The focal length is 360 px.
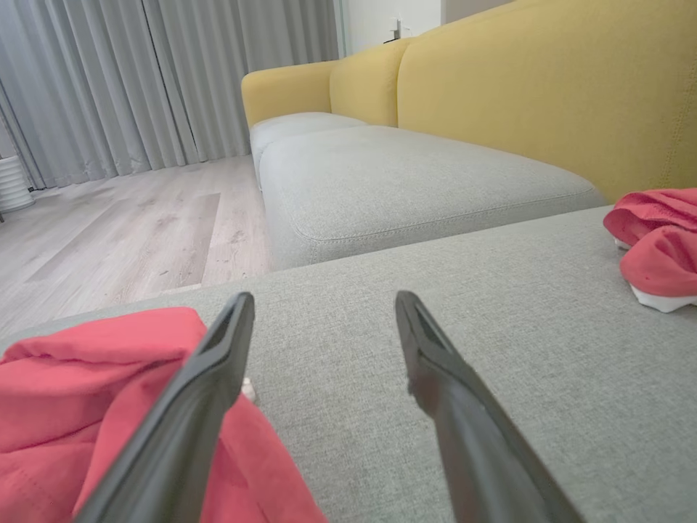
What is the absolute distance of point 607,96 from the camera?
64.6 cm

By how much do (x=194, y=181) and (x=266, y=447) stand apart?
8.788ft

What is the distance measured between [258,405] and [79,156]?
375.5 centimetres

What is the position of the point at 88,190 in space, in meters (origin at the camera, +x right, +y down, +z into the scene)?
(-2.042, -0.562, 2.653)

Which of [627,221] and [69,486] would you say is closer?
[69,486]

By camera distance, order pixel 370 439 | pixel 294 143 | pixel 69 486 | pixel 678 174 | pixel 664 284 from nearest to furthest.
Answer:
pixel 69 486, pixel 370 439, pixel 664 284, pixel 678 174, pixel 294 143

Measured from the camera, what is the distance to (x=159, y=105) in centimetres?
301.1

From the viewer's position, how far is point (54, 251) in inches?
60.16

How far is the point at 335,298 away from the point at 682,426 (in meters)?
0.214

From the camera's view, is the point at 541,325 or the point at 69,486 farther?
the point at 541,325

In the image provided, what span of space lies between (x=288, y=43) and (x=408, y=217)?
10.580 feet

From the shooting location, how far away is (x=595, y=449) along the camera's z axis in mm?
156

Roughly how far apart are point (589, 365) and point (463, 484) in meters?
0.172

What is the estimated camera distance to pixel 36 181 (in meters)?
2.921

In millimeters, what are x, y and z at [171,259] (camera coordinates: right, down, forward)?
(-684, -7, 1329)

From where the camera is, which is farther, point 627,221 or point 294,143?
point 294,143

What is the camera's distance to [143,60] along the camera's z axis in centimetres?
285.2

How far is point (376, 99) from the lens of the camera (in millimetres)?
1657

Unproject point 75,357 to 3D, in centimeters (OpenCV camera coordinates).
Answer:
(-11.9, 4.2, 14.3)

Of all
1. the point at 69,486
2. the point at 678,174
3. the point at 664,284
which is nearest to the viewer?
the point at 69,486

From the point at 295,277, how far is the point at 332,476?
0.206 m

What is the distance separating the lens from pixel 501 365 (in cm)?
20.3

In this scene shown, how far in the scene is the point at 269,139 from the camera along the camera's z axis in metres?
1.549
